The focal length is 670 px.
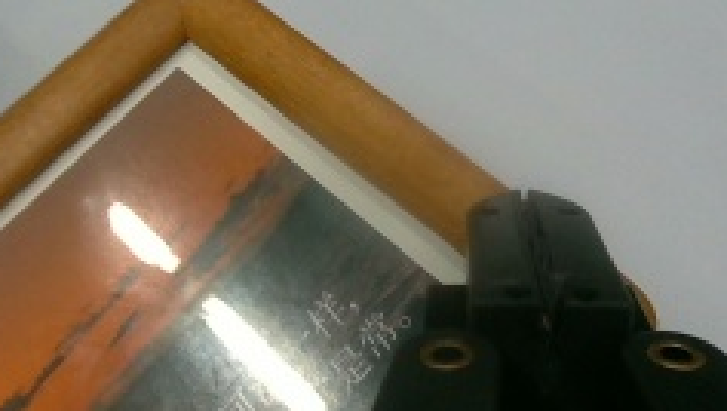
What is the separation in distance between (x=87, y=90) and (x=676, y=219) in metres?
0.15

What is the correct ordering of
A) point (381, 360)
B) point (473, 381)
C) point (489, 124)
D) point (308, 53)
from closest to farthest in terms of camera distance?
1. point (473, 381)
2. point (381, 360)
3. point (308, 53)
4. point (489, 124)

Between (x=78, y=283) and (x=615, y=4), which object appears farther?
(x=615, y=4)

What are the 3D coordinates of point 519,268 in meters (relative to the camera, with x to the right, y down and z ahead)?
(0.020, 0.008, 0.081)

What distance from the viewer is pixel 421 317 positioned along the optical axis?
106 mm

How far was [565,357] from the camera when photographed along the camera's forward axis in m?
0.07

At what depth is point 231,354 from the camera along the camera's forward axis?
0.12 metres

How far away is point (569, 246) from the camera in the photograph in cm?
8.5

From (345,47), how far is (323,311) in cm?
12.7

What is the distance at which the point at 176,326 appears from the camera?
12.0 cm

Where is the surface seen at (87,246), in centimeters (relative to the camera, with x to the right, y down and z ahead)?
(-4.9, 0.8, 12.9)

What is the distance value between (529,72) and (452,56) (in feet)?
0.08

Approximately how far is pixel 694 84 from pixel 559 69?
4.5 cm

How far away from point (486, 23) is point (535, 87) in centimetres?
3.3

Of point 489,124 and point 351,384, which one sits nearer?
point 351,384

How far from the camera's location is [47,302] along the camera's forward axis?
12.6 cm

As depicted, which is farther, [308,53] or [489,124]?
[489,124]

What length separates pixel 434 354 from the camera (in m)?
0.07

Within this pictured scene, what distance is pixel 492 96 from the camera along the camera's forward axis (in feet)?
0.68

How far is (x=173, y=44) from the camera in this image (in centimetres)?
14.1

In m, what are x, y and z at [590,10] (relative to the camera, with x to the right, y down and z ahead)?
(0.081, -0.069, 0.229)

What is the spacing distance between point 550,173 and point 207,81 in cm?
10.1

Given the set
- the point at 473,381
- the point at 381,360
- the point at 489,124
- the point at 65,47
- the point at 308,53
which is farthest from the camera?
the point at 65,47
